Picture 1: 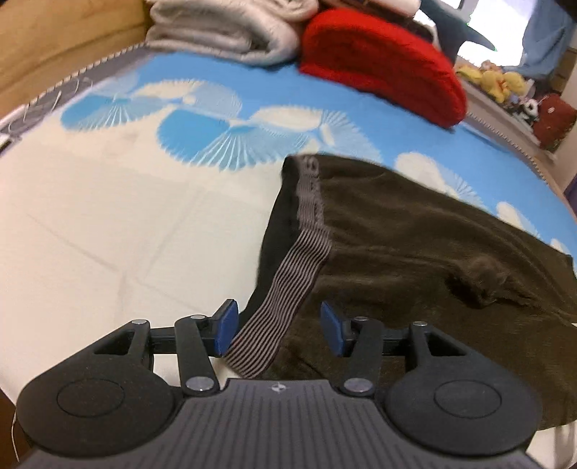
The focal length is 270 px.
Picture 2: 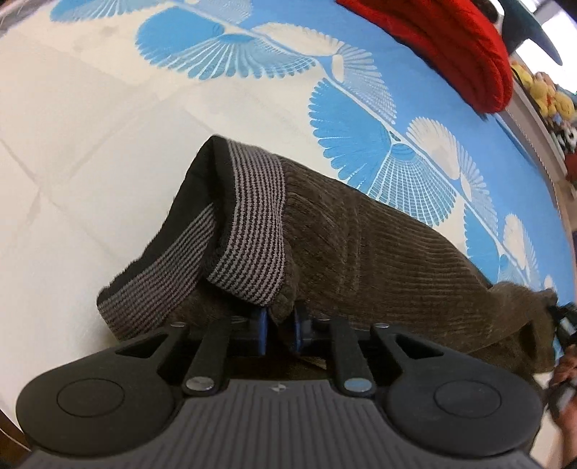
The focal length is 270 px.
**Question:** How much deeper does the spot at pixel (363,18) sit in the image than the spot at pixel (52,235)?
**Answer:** 35.4 centimeters

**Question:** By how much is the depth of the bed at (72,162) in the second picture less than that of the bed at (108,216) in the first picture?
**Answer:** 10.8 centimeters

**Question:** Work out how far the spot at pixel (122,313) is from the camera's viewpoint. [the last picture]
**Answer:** 11.5 centimeters

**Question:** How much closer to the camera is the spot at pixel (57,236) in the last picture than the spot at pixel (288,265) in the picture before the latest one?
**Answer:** 10.2 centimeters

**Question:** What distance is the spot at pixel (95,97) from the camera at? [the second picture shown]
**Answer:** 21.5 centimeters

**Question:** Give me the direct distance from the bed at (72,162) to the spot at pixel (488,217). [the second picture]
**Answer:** 63.9 centimeters

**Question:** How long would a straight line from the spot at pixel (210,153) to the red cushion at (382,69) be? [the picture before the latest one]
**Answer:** 63.1 centimeters

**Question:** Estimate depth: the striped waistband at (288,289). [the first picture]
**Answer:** 25.8 centimeters

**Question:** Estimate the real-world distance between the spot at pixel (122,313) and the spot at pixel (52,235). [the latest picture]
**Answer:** 13.3 centimeters

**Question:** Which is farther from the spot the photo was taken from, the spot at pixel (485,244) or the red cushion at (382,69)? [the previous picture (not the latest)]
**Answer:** the red cushion at (382,69)

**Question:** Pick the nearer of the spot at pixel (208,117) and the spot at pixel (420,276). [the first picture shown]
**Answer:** the spot at pixel (420,276)

